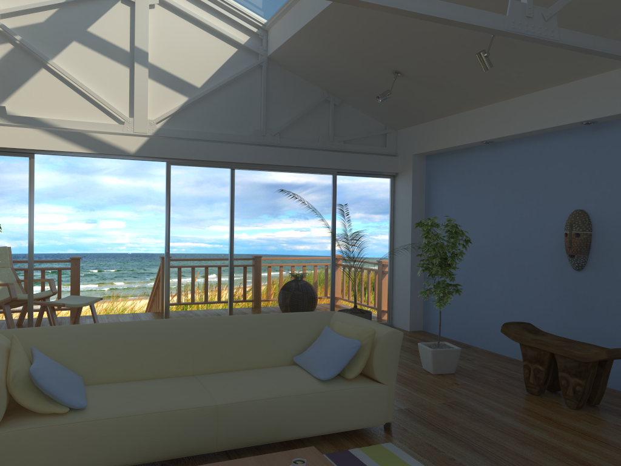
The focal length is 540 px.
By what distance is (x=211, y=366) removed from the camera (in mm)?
3511

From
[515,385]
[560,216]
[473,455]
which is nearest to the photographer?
[473,455]

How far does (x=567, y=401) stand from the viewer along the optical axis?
3923 mm

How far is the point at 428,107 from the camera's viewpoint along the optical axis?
600 cm

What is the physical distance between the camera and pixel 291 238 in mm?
6434

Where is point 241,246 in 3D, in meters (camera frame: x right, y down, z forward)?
(-0.80, 0.15, 6.18)

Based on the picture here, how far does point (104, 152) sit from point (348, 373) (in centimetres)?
363

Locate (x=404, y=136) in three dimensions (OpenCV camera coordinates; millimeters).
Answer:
(1193, -1223, 6845)

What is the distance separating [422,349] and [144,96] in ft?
12.5

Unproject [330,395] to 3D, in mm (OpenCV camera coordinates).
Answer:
(116, 958, 3163)

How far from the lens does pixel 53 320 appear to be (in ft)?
18.9

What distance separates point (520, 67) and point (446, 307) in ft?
9.51

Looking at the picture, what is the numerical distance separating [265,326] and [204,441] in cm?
105

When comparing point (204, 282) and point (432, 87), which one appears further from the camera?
point (204, 282)

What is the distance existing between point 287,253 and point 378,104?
2.08 metres

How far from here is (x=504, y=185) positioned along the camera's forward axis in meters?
5.53

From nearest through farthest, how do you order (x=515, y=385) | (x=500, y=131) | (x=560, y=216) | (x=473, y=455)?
(x=473, y=455), (x=515, y=385), (x=560, y=216), (x=500, y=131)

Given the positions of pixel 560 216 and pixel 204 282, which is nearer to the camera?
pixel 560 216

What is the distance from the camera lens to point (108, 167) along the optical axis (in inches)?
463

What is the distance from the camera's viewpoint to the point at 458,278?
617 cm

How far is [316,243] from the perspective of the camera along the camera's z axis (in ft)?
21.5

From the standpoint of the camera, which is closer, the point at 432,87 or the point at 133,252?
the point at 432,87

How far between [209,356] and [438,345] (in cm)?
227
